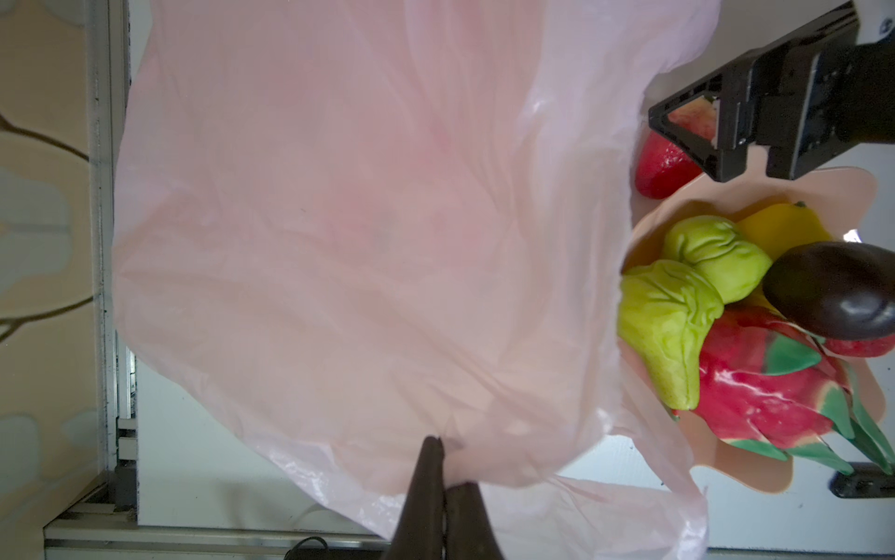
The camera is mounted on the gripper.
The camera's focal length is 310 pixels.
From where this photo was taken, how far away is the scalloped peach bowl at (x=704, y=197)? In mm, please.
245
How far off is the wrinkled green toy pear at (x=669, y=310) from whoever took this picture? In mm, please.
195
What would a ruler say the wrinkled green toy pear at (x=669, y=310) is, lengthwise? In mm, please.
74
